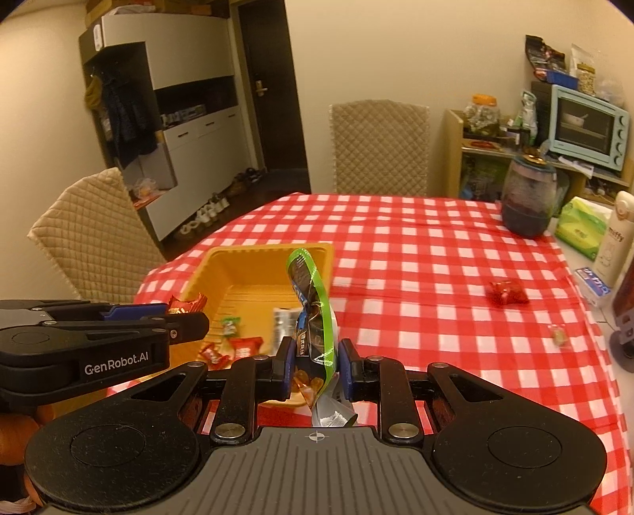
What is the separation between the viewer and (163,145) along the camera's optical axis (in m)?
1.94

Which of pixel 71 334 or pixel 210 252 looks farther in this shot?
pixel 210 252

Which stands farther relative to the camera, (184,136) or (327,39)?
(184,136)

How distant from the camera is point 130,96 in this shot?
1604 millimetres

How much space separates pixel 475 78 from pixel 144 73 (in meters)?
2.21

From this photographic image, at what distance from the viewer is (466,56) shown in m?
0.96

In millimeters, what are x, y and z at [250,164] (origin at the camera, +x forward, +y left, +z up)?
(3196, 769, 1250)

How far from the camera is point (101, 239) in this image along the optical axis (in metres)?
0.81

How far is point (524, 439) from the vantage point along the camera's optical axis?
45 mm

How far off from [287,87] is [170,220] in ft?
6.10

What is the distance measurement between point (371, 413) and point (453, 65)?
1442 mm

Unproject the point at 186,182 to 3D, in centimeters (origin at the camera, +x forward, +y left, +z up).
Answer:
(225.9, 111.6, 77.4)

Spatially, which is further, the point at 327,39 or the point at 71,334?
the point at 327,39

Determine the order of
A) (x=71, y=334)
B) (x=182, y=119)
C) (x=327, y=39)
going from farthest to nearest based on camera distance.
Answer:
(x=182, y=119), (x=327, y=39), (x=71, y=334)

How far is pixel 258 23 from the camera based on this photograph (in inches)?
89.48

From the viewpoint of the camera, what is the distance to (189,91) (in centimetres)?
215.9

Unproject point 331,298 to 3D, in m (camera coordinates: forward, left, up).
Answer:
(0.453, -0.022, -0.038)

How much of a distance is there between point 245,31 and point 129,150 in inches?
75.49

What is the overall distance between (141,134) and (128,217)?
4.501 feet

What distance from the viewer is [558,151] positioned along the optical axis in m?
0.83

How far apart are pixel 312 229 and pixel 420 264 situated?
0.25 meters

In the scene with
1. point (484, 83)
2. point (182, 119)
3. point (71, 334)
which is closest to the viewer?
point (71, 334)

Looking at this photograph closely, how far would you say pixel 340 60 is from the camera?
1154mm
